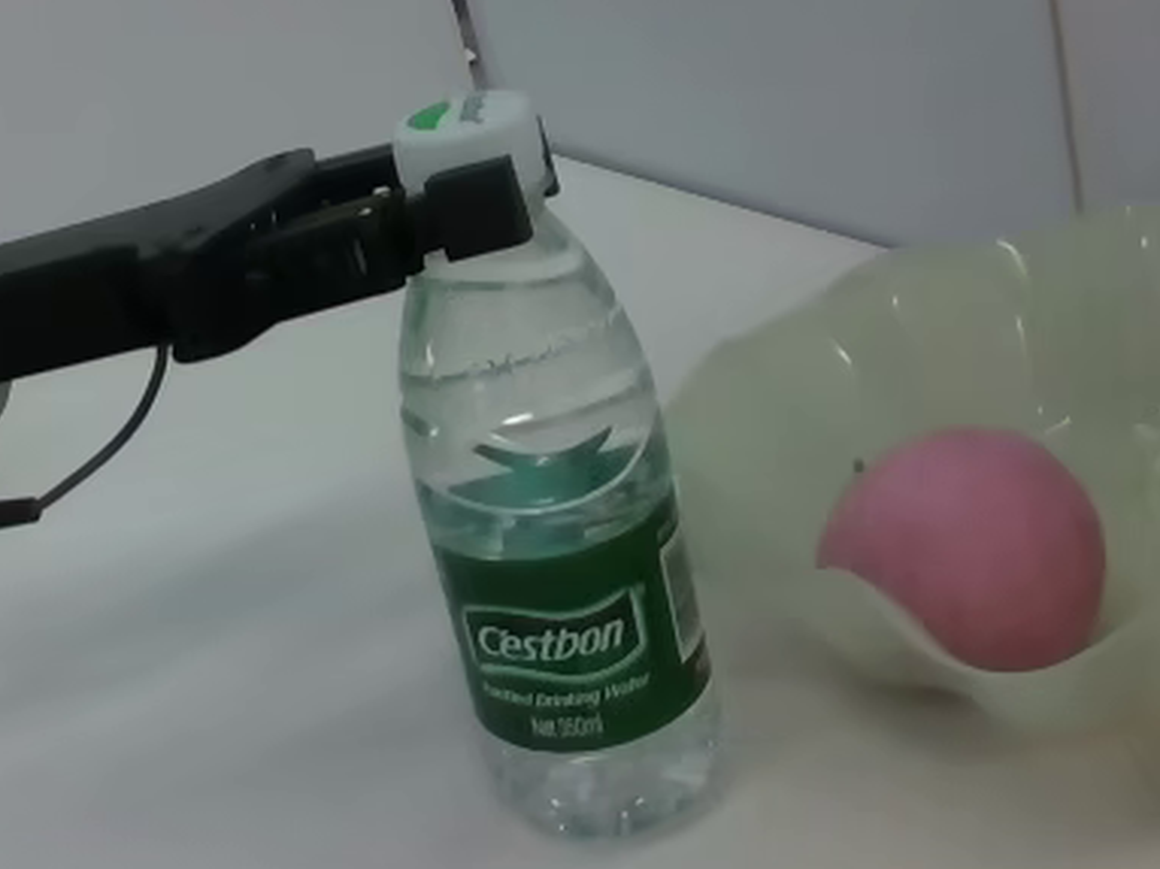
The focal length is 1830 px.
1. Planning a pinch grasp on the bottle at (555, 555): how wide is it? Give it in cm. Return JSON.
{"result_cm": 5.6}
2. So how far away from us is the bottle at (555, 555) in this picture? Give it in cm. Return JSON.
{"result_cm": 39.7}
